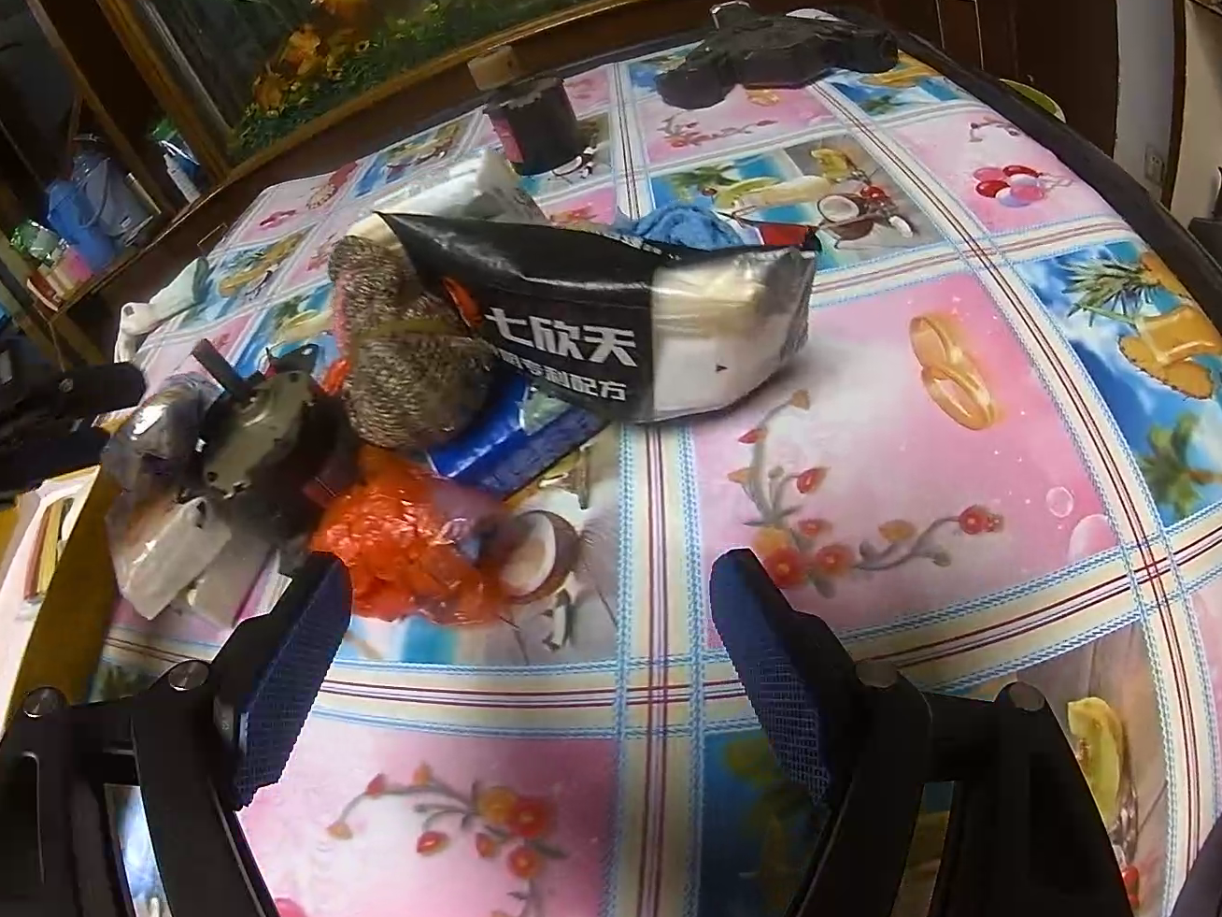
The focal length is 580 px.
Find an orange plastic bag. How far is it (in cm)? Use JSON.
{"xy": [415, 535], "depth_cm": 15.8}
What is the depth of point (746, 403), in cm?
18.1
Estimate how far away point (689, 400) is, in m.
0.161
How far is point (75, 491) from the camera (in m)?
0.335
